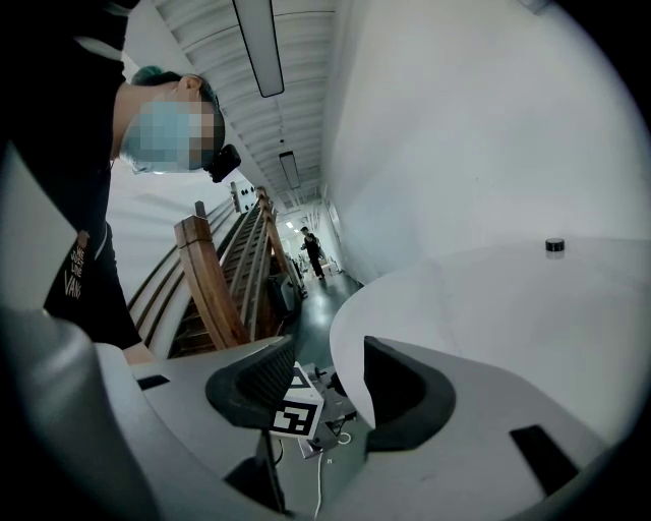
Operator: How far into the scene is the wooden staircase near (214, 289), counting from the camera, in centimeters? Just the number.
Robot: 72.6
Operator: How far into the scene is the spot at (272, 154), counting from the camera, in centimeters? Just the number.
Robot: 212.1
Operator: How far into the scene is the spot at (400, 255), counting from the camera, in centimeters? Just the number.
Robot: 113.0
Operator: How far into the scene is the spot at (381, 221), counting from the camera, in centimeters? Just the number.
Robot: 124.7
